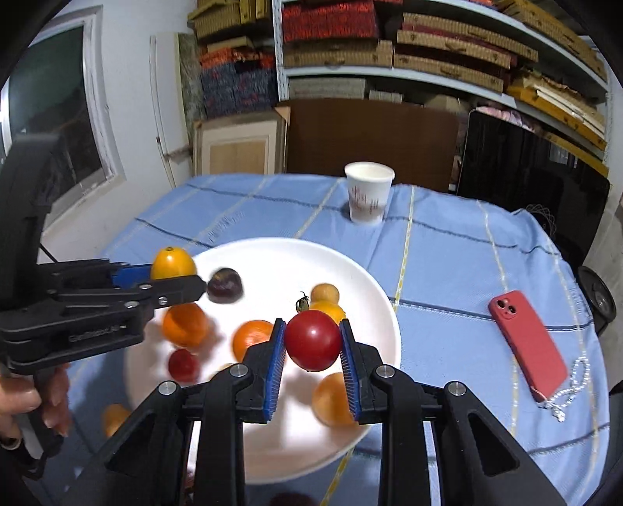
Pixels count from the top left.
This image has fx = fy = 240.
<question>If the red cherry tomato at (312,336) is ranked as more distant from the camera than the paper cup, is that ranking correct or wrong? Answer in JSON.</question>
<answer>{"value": "wrong"}</answer>
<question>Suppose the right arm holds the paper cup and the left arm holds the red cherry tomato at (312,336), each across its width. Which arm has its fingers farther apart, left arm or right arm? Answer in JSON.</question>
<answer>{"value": "right arm"}</answer>
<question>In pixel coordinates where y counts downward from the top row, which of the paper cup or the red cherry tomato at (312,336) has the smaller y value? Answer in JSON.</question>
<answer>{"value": "the paper cup"}</answer>
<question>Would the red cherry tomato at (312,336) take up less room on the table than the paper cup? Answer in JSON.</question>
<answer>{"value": "yes"}</answer>
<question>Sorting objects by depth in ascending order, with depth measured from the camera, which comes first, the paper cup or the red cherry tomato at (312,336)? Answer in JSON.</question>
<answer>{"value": "the red cherry tomato"}</answer>
